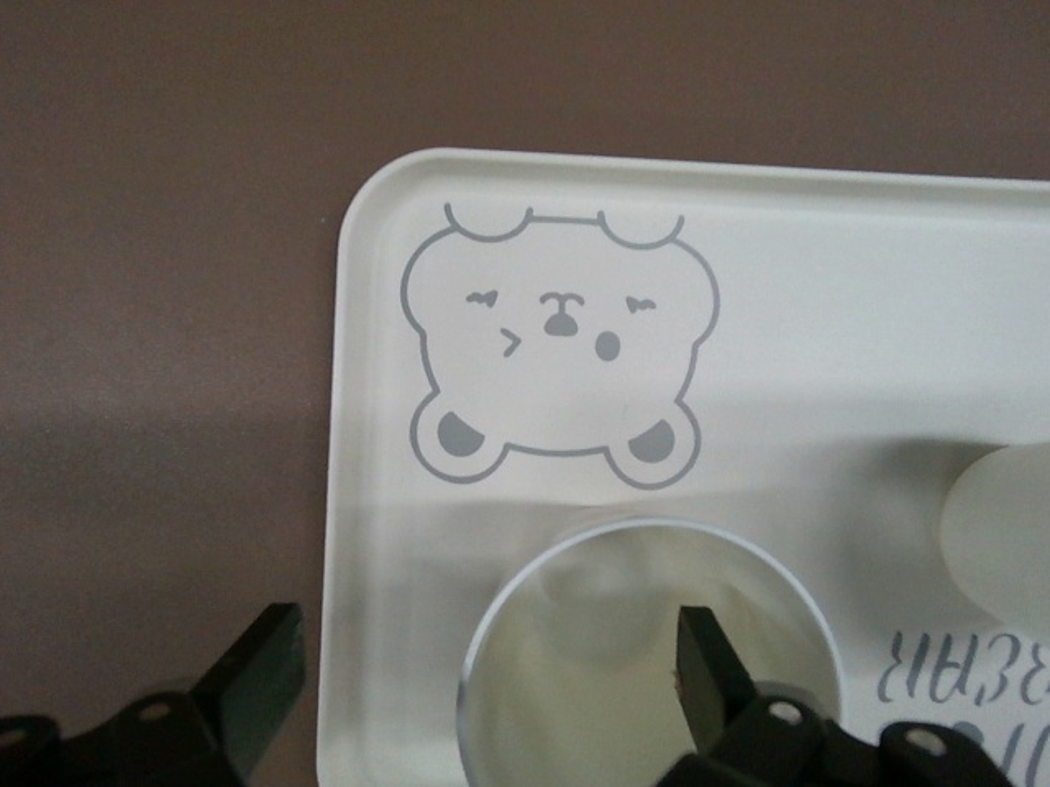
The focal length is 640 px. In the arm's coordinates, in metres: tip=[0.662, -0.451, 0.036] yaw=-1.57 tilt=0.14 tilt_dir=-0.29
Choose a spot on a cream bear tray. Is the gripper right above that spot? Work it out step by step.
Cream bear tray: at (771, 356)
Spot straight below the gripper: (491, 620)
Error right in the picture ≈ 0.094 m
Error up in the picture ≈ 0.077 m
Picture right, in the arm's axes = (cos(yaw), sin(yaw)) = (cos(-1.57), sin(-1.57)) = (0.001, -1.000)
Picture up, in the arm's axes = (-sin(yaw), cos(yaw)) = (1.000, 0.001)
Move = error right · picture right + error up · picture up = 0.094 · (0.001, -1.000) + 0.077 · (1.000, 0.001) = (0.077, -0.094) m
Target = tip + move = (0.662, -0.451) + (0.077, -0.094) = (0.739, -0.545) m
Length of the move = √(0.077² + (-0.094)²) = 0.122 m
Lined up (within 0.02 m)? 0.122 ≥ 0.02, so no
